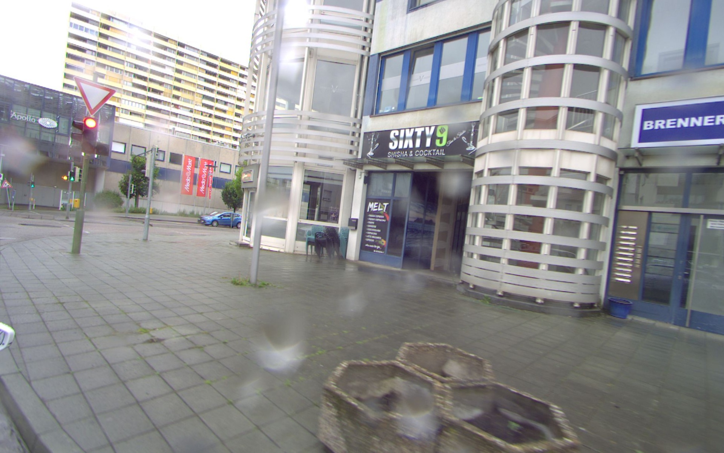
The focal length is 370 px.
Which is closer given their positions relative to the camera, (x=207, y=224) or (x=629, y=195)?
(x=629, y=195)

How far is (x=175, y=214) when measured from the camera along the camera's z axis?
46.1 m

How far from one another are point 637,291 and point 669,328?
36.0 inches

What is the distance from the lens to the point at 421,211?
1243 cm

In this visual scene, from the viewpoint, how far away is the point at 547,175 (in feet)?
27.0

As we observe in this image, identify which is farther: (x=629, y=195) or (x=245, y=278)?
(x=629, y=195)

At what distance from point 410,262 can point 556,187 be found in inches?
231

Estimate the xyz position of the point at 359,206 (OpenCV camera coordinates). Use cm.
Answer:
(-14, -101, 1309)

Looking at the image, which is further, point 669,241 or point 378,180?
point 378,180

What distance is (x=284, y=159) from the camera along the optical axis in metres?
13.6

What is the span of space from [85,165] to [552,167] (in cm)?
5194

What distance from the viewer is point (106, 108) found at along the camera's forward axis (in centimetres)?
892

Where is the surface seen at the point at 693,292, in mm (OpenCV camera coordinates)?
(7428, 1213, 8383)

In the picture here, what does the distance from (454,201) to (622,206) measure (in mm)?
6127

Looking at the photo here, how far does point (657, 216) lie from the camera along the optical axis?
305 inches

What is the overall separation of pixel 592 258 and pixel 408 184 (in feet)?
18.5

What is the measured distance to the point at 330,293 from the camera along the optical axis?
22.6ft

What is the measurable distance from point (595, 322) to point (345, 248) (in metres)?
8.29

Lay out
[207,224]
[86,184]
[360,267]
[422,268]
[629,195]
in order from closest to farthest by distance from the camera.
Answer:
[629,195]
[360,267]
[422,268]
[207,224]
[86,184]

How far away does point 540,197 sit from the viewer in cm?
733

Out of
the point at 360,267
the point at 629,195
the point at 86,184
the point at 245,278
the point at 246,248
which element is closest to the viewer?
the point at 245,278

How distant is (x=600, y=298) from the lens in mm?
7862

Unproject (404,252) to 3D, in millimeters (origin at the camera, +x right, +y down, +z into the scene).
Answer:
(1313, 503, 11983)
